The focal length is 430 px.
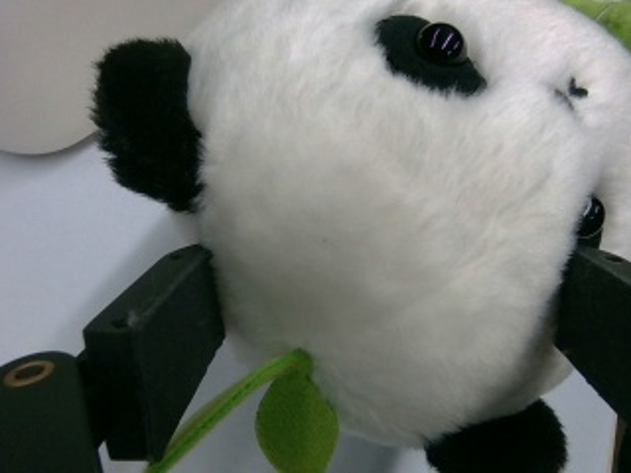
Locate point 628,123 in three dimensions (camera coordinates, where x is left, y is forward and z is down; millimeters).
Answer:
(-71, 92, -26)

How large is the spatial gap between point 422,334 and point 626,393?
0.116 ft

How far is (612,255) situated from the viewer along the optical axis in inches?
3.10

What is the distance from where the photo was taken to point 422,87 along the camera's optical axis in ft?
0.28

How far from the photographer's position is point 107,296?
0.642ft

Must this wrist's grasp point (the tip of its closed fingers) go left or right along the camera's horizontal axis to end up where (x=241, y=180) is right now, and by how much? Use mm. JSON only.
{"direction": "left", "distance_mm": 33}

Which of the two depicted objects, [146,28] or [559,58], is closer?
[559,58]

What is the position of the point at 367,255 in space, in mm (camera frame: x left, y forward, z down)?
(-11, 88, 4)

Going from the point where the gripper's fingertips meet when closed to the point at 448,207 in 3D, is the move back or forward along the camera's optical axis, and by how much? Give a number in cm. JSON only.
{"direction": "back", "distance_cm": 2.8}

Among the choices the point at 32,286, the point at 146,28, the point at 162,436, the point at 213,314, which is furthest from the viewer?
the point at 146,28

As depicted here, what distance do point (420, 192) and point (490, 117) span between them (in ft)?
0.07

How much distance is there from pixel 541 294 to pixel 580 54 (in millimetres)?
54

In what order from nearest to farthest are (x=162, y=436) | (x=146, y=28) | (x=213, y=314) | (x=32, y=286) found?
1. (x=162, y=436)
2. (x=213, y=314)
3. (x=32, y=286)
4. (x=146, y=28)

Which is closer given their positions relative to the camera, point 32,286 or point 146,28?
point 32,286

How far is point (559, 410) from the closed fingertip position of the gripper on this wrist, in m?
0.14

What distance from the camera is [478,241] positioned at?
0.08 m

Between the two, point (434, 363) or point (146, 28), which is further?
point (146, 28)

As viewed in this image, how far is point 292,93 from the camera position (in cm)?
8.6

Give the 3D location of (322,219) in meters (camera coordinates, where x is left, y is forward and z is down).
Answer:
(-0.002, 0.088, -0.003)

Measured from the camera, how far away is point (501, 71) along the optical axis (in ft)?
0.29

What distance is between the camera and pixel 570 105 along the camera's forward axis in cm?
8.8

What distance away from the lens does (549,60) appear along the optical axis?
8.8 cm

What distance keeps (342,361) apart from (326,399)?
0.045ft

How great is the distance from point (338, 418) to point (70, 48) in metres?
0.19

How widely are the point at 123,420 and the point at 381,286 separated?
0.05 meters

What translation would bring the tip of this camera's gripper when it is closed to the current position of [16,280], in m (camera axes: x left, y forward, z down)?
(0.148, 0.084, 0.012)

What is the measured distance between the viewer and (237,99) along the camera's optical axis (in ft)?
0.30
